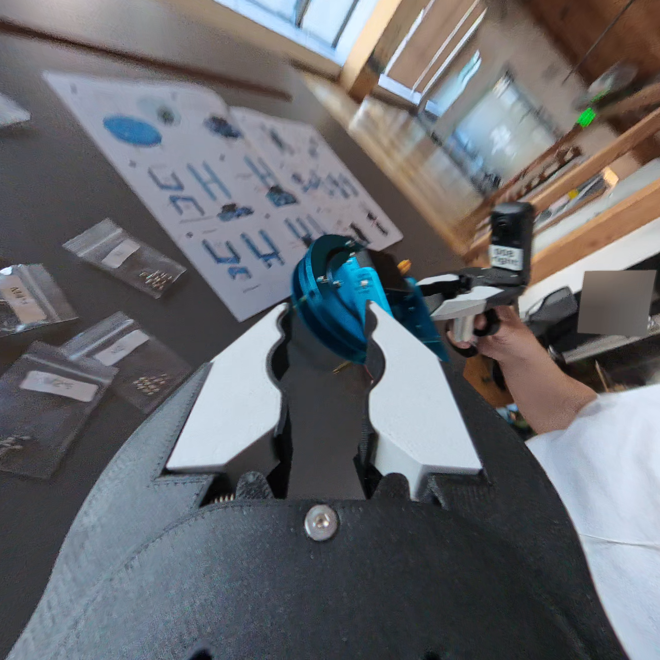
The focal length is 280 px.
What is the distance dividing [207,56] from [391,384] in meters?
0.62

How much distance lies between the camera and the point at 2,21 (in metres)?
0.25

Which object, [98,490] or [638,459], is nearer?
[98,490]

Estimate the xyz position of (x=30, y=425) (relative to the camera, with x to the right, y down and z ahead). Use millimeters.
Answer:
(-150, 48, 139)

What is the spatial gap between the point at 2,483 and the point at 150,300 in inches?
4.79

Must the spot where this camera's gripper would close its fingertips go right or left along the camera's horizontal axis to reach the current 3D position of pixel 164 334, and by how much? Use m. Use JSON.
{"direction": "left", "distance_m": 0.118}

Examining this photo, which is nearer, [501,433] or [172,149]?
[501,433]

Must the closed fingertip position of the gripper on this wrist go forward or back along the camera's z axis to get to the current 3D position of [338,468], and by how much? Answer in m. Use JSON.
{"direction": "forward", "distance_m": 0.075}

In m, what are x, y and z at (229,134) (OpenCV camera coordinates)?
(-0.124, -0.240, 0.340)

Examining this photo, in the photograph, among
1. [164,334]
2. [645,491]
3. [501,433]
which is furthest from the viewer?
[645,491]

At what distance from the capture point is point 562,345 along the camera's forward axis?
8.119ft

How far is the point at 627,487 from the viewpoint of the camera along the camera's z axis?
0.27m

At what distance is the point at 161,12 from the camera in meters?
0.43

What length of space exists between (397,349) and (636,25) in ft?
22.90

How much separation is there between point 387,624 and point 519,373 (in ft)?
1.41

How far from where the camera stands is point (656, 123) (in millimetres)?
2937

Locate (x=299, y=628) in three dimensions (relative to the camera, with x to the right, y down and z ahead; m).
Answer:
(-0.004, 0.042, 0.039)

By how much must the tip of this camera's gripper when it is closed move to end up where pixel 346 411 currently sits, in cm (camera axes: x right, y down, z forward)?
(1.6, 9.1, 10.8)

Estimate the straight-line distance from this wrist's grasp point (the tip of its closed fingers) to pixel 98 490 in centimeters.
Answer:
11.6

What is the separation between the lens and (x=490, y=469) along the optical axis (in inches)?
2.44

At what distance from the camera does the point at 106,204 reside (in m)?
0.22

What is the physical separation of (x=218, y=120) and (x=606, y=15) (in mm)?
7182

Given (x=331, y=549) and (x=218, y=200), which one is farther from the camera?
(x=218, y=200)

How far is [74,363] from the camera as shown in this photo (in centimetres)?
16.0

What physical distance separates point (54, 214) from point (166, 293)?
88mm

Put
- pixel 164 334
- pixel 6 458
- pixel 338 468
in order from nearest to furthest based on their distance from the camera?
1. pixel 6 458
2. pixel 164 334
3. pixel 338 468

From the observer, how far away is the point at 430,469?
2.46 inches
